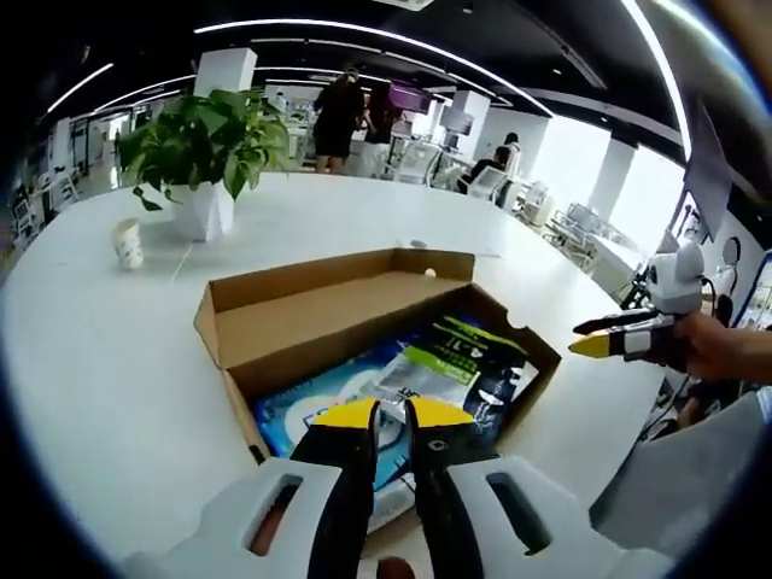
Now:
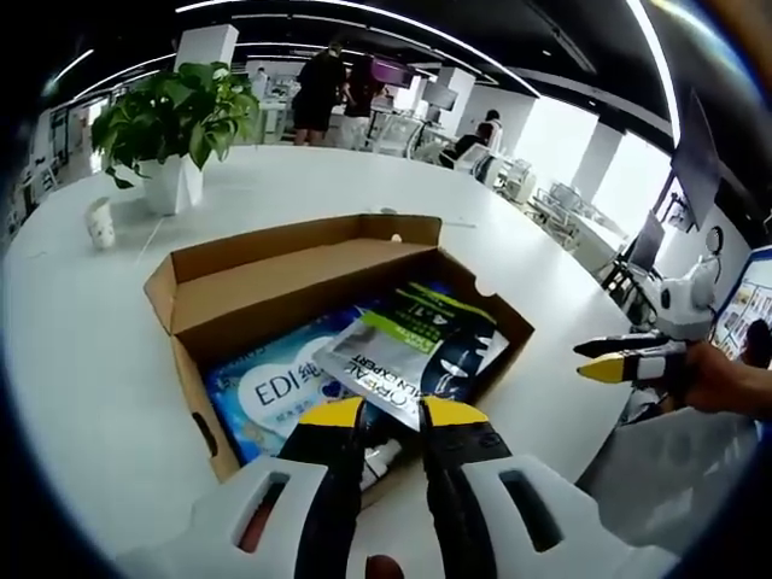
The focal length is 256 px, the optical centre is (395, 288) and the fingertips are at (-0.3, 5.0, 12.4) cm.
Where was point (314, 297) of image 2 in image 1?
[360, 333]
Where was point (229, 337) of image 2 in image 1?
[276, 370]
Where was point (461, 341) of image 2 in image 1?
[496, 372]
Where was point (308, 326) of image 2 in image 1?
[352, 360]
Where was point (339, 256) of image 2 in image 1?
[377, 291]
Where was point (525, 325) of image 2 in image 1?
[553, 354]
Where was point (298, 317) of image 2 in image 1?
[343, 352]
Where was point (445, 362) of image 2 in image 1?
[483, 392]
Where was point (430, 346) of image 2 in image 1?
[468, 378]
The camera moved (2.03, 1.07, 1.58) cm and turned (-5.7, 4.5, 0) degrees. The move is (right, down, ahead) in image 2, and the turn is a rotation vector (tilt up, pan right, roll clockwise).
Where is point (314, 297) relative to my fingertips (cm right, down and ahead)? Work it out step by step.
Match in image 1: (360, 333)
Lens distortion: too large to triangulate
Depth ≈ 21.2 cm
Right of the camera ≈ -7.0 cm
Down from the camera ≈ 0.8 cm
Offset = (right, down, depth) - fingertips = (-7.0, 0.8, 21.2) - (-0.3, 5.0, 12.4) = (-6.7, -4.2, 8.8) cm
Would the fingertips close on that exact spot? no
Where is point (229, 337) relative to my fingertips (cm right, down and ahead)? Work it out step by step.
Match in image 1: (276, 370)
Lens distortion: too large to triangulate
Depth ≈ 16.8 cm
Right of the camera ≈ -13.1 cm
Down from the camera ≈ 3.9 cm
Offset = (right, down, depth) - fingertips = (-13.1, 3.9, 16.8) - (-0.3, 5.0, 12.4) = (-12.8, -1.1, 4.4) cm
Would the fingertips close on that exact spot? no
